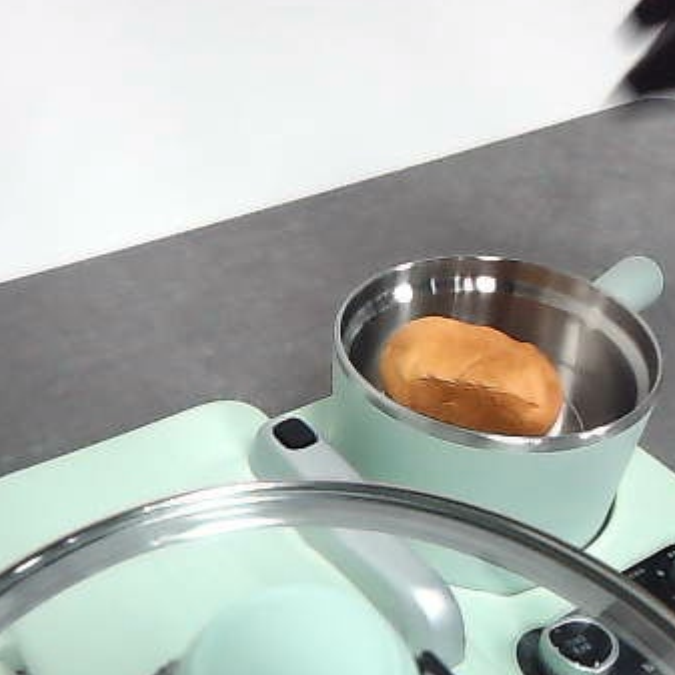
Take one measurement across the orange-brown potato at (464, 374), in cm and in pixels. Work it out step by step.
True span ≈ 9.0 cm
Endpoints: (382, 355), (563, 398)
Span in the image = √((563 - 382)² + (398 - 355)²) = 186 px
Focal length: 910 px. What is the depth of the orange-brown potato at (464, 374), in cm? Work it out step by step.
Depth = focal length × true span / span in the image = 910 × 9.0 / 186 = 44.0 cm
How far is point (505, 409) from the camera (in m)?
0.434
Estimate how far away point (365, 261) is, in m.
0.767
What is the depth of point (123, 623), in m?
0.384
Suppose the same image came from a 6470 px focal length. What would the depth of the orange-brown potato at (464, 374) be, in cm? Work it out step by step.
Depth = focal length × true span / span in the image = 6470 × 9.0 / 186 = 313.1 cm
